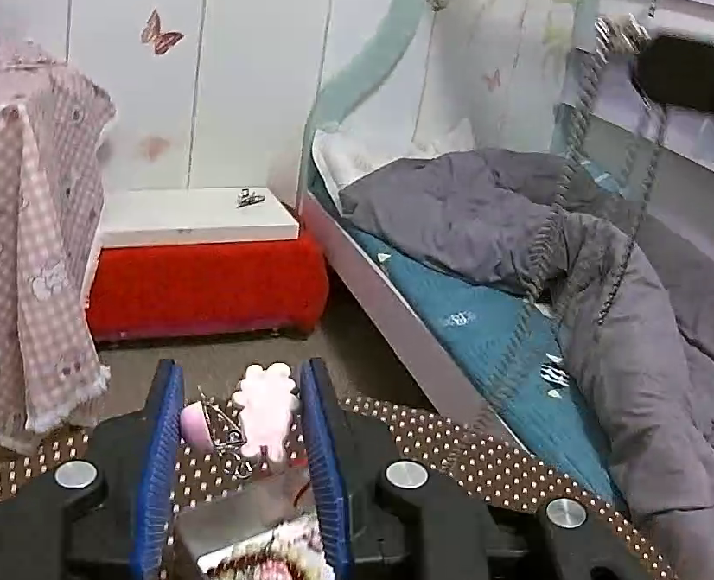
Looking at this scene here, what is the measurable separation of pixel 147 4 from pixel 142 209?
1.982ft

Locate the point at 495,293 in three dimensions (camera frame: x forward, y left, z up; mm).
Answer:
(1273, -340, -12)

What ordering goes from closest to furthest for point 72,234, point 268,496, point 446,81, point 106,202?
point 268,496 → point 72,234 → point 106,202 → point 446,81

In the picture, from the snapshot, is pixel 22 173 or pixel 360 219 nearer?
pixel 22 173

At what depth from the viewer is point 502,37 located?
1805 millimetres

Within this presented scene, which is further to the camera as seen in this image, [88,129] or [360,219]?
[360,219]

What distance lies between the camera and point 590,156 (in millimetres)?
2077

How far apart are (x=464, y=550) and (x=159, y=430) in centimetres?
6.0

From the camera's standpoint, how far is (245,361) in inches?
60.37

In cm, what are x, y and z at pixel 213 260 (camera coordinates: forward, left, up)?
(139.9, 38.3, 7.8)

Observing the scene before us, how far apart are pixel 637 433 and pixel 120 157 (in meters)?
1.508

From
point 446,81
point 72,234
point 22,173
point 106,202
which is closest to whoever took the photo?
point 22,173

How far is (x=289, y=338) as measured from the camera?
167.0 centimetres

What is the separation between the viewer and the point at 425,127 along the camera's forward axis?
185.6 cm

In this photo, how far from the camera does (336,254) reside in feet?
5.122

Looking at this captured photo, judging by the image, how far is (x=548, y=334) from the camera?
1.170 meters

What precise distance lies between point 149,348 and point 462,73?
56.24 inches

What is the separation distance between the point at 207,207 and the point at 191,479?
1252 mm

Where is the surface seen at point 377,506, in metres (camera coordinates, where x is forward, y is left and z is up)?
(0.082, -0.005, -0.035)

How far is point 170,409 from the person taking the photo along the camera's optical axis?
0.106 metres

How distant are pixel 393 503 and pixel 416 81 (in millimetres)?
1846

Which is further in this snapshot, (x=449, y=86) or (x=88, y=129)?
(x=449, y=86)

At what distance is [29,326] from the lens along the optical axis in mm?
774
